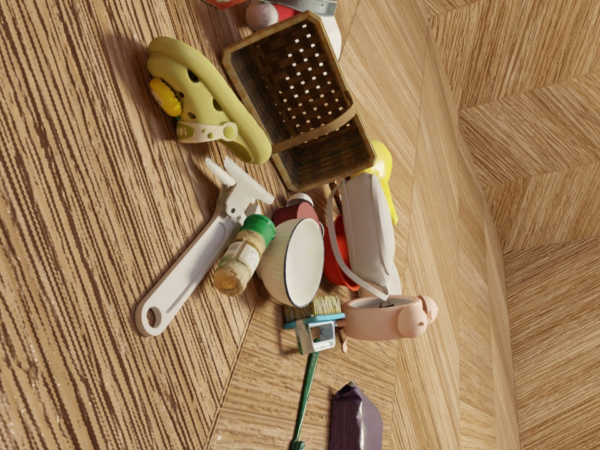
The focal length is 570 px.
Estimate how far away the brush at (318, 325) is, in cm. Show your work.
Edges: (284, 317), (345, 317)
Actual span across the line of sight ≈ 9.0 cm
Span in pixels = 345 - 284 = 61 px
Distance = focal length * actual span / span in pixels = 570 * 9.0 / 61 = 84.1 cm
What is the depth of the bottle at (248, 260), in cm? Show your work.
Edges: (266, 216), (222, 292)
Actual span across the line of sight ≈ 10.3 cm
Span in pixels = sqrt((266 - 222)^2 + (292 - 216)^2) = 88 px
Distance = focal length * actual span / span in pixels = 570 * 10.3 / 88 = 66.7 cm
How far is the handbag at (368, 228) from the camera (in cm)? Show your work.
Edges: (363, 172), (384, 300)
Actual span across the line of sight ≈ 22.3 cm
Span in pixels = sqrt((384 - 363)^2 + (300 - 172)^2) = 130 px
Distance = focal length * actual span / span in pixels = 570 * 22.3 / 130 = 97.8 cm
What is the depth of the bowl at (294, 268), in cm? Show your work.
Edges: (292, 219), (292, 306)
Actual span across the line of sight ≈ 11.6 cm
Span in pixels = 306 - 219 = 87 px
Distance = focal length * actual span / span in pixels = 570 * 11.6 / 87 = 76.0 cm
